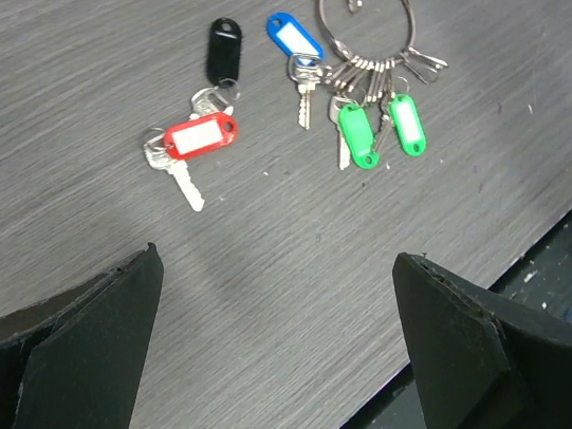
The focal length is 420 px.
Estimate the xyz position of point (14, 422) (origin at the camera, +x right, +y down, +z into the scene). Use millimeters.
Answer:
(-44, 34, 68)

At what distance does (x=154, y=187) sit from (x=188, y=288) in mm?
66

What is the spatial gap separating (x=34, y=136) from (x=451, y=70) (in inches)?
12.02

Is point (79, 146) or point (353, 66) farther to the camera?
point (353, 66)

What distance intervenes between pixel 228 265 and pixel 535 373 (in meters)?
0.212

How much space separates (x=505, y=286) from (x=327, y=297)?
0.160 metres

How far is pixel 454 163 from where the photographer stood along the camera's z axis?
32.8 cm

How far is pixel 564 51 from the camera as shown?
378 mm

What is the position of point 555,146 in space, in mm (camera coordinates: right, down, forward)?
(241, -61, 365)

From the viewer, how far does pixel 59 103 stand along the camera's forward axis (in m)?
0.241

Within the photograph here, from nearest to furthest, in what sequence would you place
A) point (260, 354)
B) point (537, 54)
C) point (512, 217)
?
point (260, 354) → point (512, 217) → point (537, 54)

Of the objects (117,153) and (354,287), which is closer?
(117,153)

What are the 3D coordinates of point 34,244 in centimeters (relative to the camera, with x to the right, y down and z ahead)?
(-14.1, 1.7, 23.2)

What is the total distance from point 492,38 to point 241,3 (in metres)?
0.219

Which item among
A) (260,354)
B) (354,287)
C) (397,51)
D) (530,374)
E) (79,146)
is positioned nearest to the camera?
(530,374)

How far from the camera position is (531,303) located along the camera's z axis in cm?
34.1

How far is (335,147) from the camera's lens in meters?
0.296

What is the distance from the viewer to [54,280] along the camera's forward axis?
23.4 centimetres

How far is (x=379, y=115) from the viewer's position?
1.016 ft

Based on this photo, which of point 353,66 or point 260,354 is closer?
point 260,354

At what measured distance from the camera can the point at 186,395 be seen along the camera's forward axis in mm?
252

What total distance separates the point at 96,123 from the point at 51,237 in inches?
2.81

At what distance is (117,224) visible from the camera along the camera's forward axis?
24.7 cm
